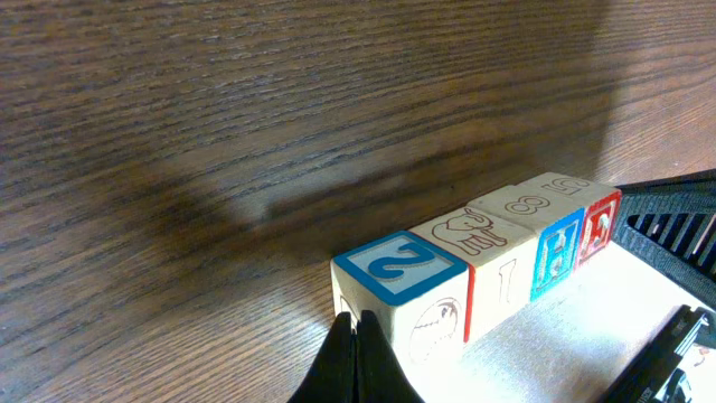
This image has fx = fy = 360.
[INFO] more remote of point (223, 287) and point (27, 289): Point (223, 287).
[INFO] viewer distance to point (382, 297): 3.7 in.
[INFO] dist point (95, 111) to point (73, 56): 0.4 in.
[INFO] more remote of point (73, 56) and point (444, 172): Point (444, 172).
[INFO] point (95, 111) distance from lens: 2.8 in.
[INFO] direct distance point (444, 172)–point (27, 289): 4.7 in.
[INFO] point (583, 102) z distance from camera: 6.9 in.
